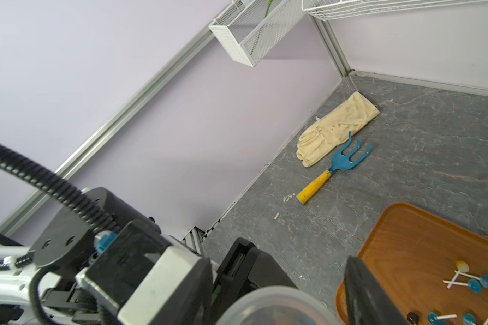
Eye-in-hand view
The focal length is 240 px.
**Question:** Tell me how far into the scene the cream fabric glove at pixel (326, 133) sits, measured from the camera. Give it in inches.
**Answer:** 26.7 in.

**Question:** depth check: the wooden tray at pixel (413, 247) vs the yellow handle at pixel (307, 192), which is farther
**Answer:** The yellow handle.

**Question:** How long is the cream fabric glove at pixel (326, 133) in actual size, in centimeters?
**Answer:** 24.2 cm.

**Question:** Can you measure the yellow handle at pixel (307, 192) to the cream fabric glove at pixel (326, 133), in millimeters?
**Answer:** 180 mm.

